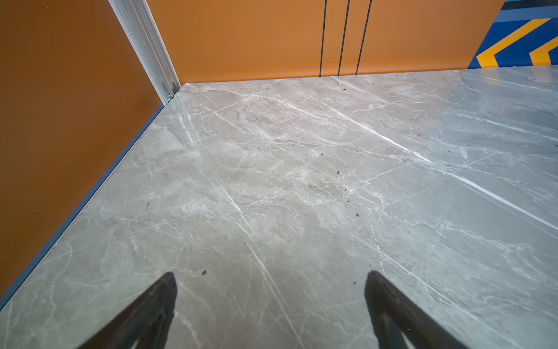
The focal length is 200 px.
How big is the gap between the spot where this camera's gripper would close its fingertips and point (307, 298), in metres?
0.07

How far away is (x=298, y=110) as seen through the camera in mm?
315

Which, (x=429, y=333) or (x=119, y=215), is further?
(x=119, y=215)

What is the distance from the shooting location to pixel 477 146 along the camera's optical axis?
0.751ft

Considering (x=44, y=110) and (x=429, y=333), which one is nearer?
(x=429, y=333)

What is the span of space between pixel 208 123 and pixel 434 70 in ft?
1.45

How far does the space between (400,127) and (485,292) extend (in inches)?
7.25

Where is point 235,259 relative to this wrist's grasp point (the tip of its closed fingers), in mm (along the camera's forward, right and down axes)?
(81, -33, 23)

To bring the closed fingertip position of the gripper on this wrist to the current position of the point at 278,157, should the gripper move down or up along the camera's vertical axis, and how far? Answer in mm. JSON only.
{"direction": "up", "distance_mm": 68}

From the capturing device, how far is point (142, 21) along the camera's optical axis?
1.186 feet

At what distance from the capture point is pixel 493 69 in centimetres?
33.5

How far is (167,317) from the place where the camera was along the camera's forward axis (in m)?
0.09

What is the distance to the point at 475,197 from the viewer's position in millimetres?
189

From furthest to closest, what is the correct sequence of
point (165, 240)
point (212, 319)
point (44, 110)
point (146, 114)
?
point (146, 114), point (44, 110), point (165, 240), point (212, 319)

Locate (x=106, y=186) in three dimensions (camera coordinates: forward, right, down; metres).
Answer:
(0.249, -0.212, 0.018)

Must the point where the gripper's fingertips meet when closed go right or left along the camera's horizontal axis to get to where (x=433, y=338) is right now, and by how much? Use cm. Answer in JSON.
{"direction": "right", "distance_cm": 5.0}

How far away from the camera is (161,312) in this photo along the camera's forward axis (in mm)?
80

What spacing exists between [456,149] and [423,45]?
240 millimetres

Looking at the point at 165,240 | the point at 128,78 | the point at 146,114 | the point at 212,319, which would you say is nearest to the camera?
the point at 212,319

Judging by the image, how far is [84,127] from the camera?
0.952ft

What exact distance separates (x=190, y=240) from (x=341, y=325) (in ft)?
0.47

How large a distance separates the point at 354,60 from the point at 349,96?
0.383ft

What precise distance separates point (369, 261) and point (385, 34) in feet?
1.24

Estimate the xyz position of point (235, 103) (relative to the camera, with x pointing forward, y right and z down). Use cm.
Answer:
(34.6, -6.7, -11.1)

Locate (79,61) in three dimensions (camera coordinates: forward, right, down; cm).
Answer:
(28.2, -28.0, -14.8)

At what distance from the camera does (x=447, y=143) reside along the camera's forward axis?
237mm
